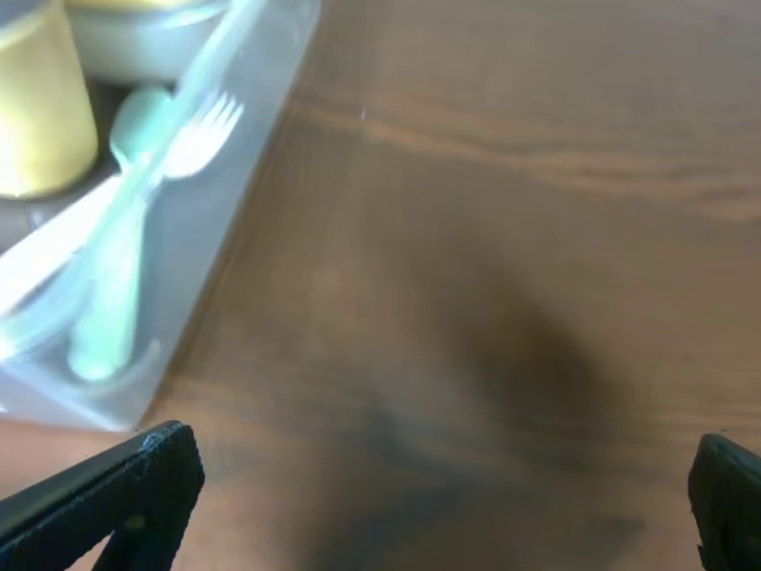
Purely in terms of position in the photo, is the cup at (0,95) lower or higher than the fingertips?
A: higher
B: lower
A
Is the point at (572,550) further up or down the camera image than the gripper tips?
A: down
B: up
A
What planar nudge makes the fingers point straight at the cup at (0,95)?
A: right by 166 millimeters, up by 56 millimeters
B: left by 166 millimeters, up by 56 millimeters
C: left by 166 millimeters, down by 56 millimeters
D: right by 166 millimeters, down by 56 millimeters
B
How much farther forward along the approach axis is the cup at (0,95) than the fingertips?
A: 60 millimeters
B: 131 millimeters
B
